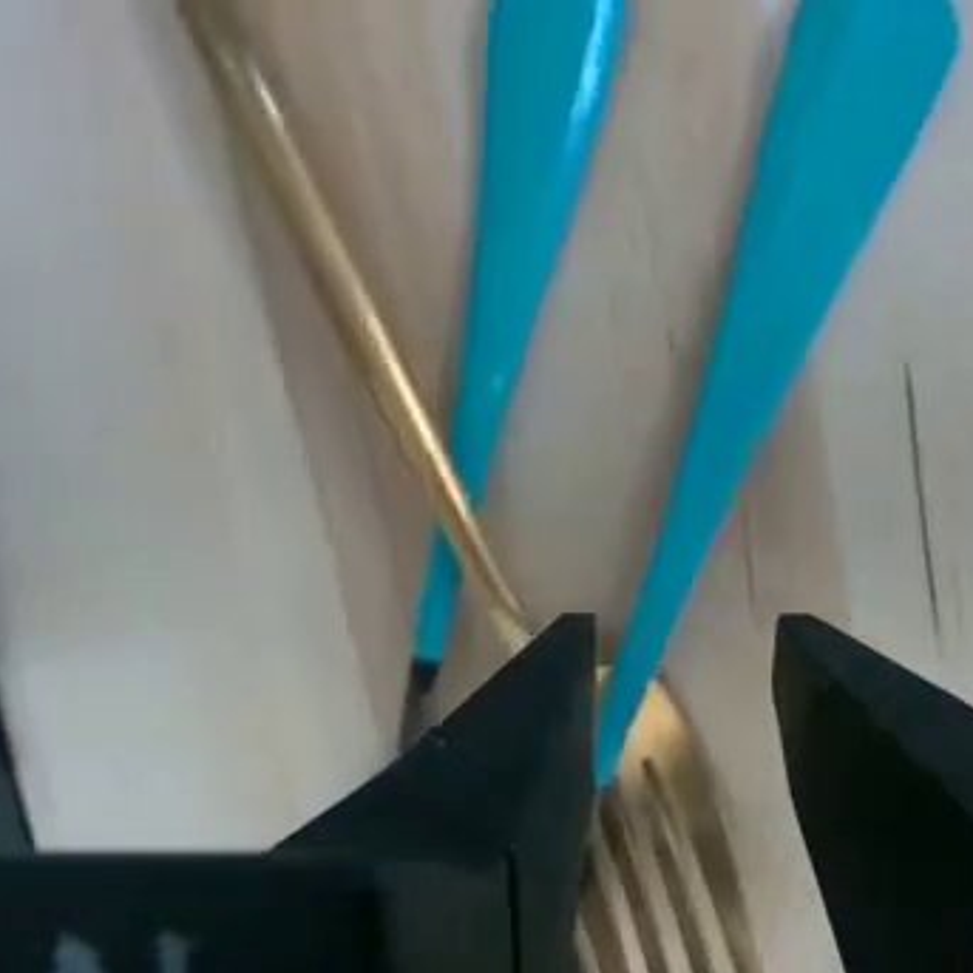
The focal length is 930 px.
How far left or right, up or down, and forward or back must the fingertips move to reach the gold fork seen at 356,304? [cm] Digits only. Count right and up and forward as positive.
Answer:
-4.8, 3.6, 3.8
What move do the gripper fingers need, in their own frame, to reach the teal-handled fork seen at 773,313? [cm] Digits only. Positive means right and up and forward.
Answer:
0.9, 3.7, 2.4
